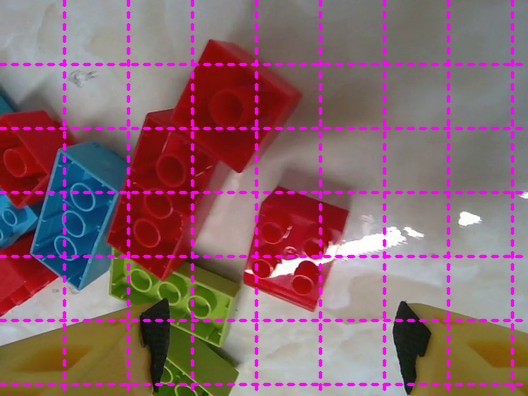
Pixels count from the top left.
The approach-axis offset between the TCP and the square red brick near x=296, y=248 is 3.6 centimeters.
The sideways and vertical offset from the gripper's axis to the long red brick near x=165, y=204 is 4.6 centimeters to the left and 0.8 centimeters up.
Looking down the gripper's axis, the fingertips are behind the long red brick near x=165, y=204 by 5.3 centimeters.
